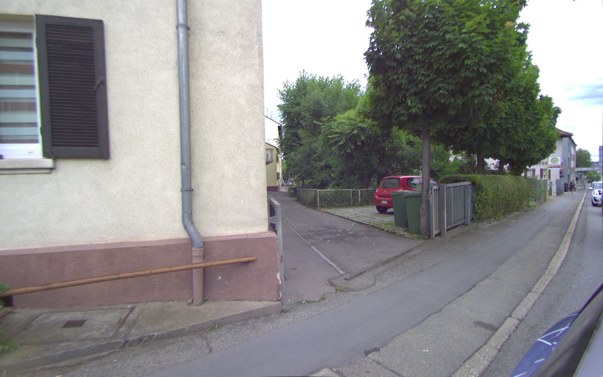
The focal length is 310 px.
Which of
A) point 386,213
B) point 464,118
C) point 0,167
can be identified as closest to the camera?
point 0,167

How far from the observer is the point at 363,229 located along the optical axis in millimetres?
9066

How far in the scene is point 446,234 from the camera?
24.3 ft

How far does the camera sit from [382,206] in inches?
507

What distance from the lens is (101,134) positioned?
3093 mm

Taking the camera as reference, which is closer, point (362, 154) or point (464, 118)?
point (464, 118)

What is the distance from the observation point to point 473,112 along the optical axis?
6908 millimetres

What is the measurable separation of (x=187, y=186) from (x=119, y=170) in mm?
717

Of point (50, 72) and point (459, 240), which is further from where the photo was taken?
point (459, 240)

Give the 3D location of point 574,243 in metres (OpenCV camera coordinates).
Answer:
(6.72, 1.36, 7.57)

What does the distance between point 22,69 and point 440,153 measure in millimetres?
19942

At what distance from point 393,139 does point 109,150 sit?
16.9 meters

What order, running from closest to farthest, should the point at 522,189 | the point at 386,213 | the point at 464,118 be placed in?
the point at 464,118, the point at 386,213, the point at 522,189

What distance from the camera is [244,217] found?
3406 millimetres

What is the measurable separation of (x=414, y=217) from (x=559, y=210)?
11721 mm

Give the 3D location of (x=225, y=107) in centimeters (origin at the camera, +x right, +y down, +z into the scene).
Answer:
(-78, -80, 334)

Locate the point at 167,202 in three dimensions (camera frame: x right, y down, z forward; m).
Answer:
(-1.37, 0.18, 3.29)

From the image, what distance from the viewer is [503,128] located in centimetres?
923

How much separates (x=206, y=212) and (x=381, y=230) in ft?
21.1

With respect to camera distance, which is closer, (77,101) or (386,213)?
(77,101)

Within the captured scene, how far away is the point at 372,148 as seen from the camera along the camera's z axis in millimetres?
18432

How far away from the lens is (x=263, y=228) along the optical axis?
9983mm

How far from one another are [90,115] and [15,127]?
930mm
